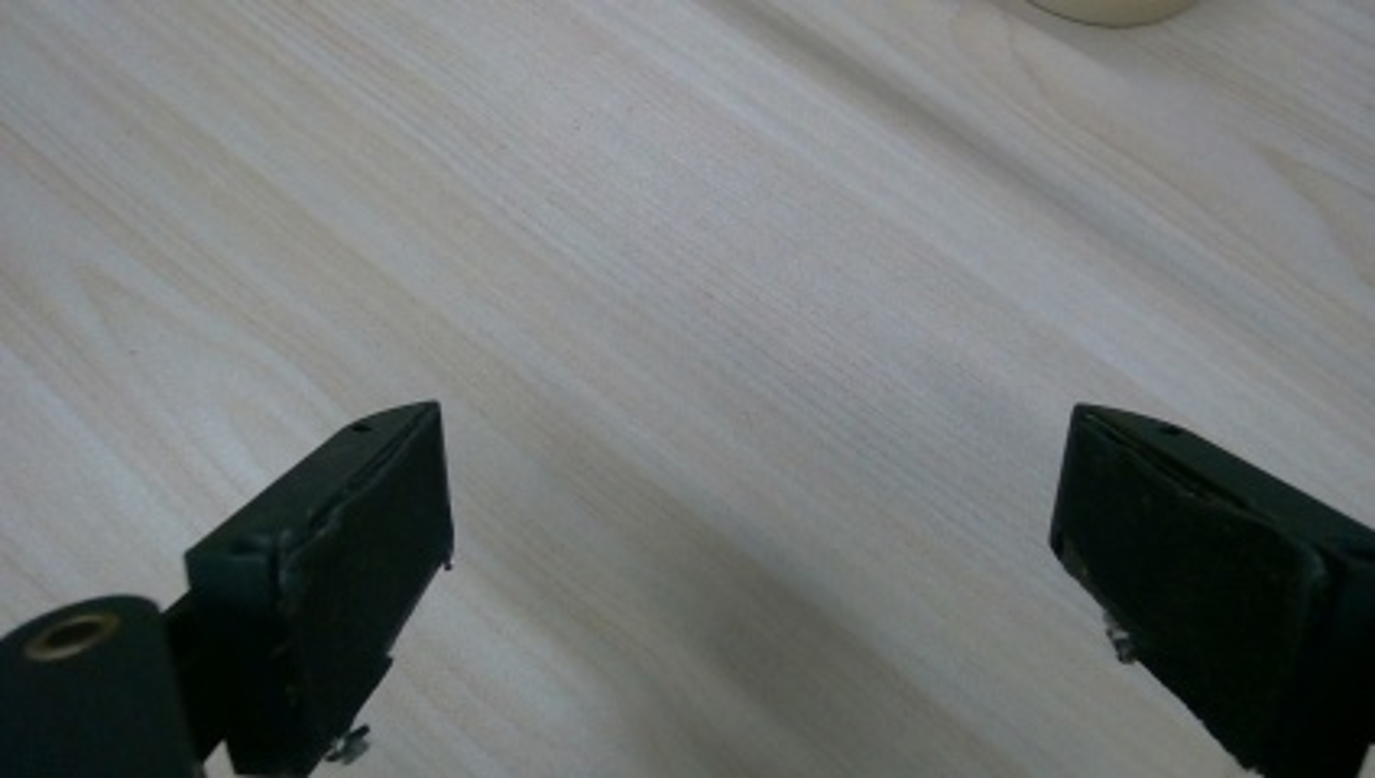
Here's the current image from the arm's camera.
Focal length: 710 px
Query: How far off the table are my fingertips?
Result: I'd estimate 0.040 meters.
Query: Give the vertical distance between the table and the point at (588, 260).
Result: It's 0.000 meters up.
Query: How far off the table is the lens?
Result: The camera is at 0.151 meters.
